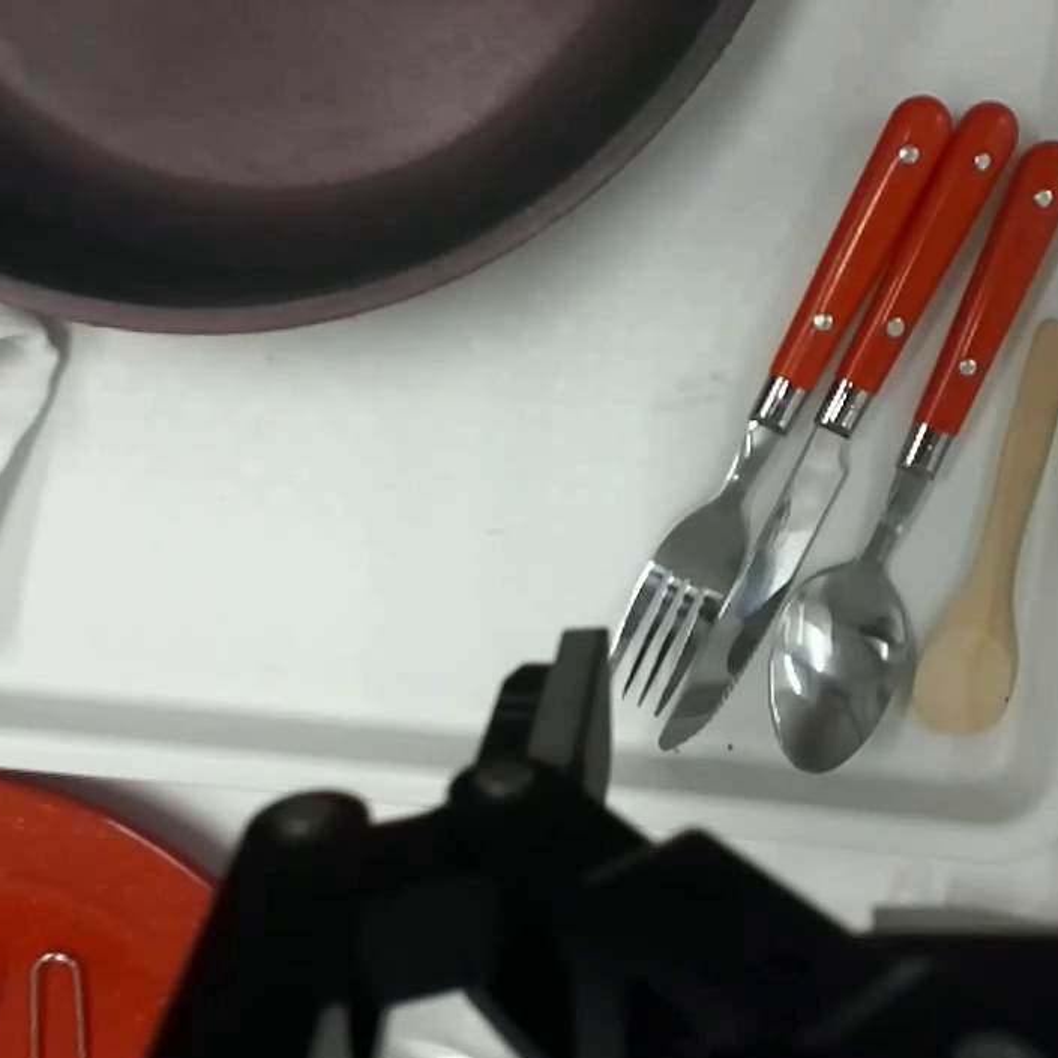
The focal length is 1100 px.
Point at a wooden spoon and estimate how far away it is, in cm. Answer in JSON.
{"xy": [1006, 527], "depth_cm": 32.3}
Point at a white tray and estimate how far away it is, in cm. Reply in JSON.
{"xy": [335, 495], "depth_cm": 33.5}
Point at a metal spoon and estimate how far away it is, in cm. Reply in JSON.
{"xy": [926, 447], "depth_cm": 31.9}
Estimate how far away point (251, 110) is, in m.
0.31
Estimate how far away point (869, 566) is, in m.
0.33
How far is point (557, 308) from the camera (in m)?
0.32
